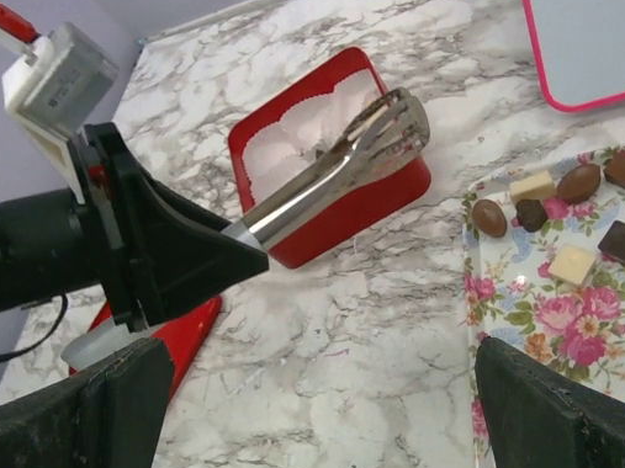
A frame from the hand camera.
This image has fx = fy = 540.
Question: Which way should the cream square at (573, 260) be pushed to move it toward the nearest side edge of the photo, left or right?
Answer: right

Question: Coming at the cream square from the side nearest the gripper: is that from the left or right in the image?
Answer: left

